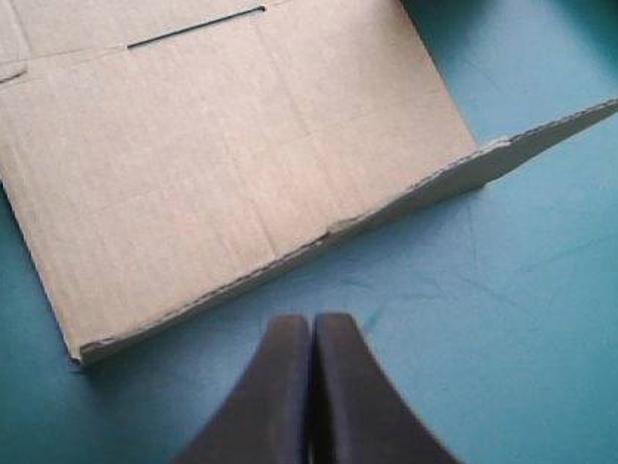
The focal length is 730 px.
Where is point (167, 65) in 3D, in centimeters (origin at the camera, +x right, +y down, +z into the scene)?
(-5.5, -6.4, 27.9)

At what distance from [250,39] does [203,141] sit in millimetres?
49

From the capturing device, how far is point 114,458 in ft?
0.797

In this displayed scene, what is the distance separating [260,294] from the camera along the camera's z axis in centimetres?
26.7

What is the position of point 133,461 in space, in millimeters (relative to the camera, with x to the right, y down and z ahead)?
(-56, 74, 244)

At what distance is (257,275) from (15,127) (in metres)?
0.101

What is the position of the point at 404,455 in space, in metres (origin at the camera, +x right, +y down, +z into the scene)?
(0.010, 0.023, 0.079)

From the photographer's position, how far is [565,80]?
0.321 meters

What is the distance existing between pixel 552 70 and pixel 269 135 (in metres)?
0.133

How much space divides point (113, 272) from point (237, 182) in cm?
5.5

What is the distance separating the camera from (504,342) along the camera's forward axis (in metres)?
0.284

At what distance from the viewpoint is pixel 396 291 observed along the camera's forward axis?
0.915ft

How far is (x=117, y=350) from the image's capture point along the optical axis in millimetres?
251

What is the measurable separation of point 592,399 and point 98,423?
181 millimetres

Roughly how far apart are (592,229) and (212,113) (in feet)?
0.536

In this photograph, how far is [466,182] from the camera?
263 millimetres

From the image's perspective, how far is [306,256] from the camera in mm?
266

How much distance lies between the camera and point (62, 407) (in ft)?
0.797
